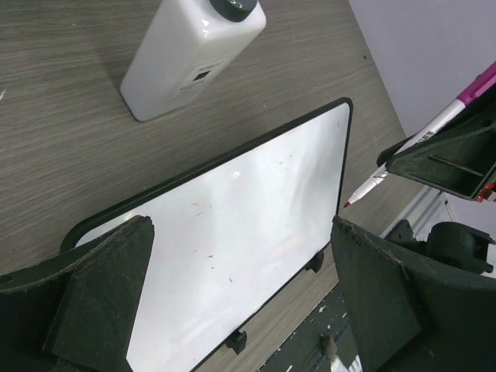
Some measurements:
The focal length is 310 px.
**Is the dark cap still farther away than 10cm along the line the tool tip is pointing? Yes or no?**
Yes.

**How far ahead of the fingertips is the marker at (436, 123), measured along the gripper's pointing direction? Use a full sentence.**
The approach depth from the fingertips to the marker at (436, 123) is about 12.2cm.

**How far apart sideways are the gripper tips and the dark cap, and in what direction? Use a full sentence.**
Lining my fingers up with the dark cap takes a sideways move of 0.5cm left.

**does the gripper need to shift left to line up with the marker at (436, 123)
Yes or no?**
No.

